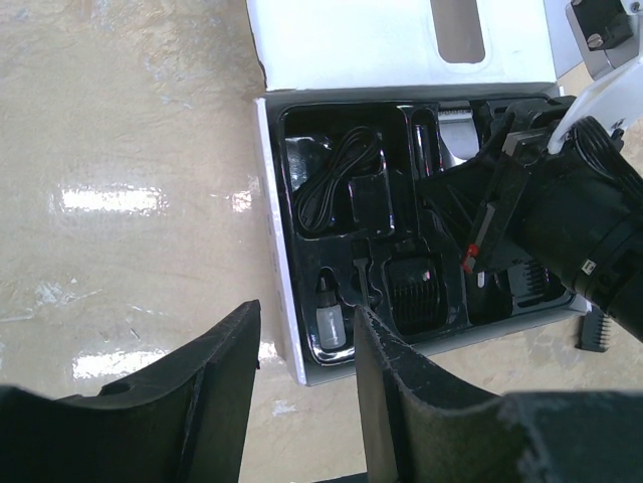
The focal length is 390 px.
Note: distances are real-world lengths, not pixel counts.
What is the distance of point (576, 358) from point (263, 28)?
0.45m

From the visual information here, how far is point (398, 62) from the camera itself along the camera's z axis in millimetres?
299

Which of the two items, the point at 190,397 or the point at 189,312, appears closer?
the point at 190,397

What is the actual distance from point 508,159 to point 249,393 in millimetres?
164

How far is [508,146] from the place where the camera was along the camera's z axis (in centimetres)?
19.3

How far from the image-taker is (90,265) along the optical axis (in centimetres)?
29.4

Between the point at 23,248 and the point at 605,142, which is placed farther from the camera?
the point at 23,248

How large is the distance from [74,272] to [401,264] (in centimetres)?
25.1

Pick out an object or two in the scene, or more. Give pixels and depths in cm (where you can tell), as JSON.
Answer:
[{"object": "small clear bottle", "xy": [331, 321]}, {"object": "comb attachment", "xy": [416, 292], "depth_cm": 31.5}, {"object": "cord", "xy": [331, 179]}]

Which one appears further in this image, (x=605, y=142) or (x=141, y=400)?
(x=605, y=142)

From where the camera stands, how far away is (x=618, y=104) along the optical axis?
0.18 meters

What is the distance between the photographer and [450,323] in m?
0.32

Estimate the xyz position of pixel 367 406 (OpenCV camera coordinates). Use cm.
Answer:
(1.0, 4.2, 10.1)

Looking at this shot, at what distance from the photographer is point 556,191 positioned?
19.5 centimetres

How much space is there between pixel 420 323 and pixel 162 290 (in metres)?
0.21

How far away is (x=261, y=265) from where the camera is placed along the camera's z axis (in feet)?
1.08

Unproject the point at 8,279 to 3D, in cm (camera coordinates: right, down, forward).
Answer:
(-23.1, 2.5, 27.9)

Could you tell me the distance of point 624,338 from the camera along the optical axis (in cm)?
44.3
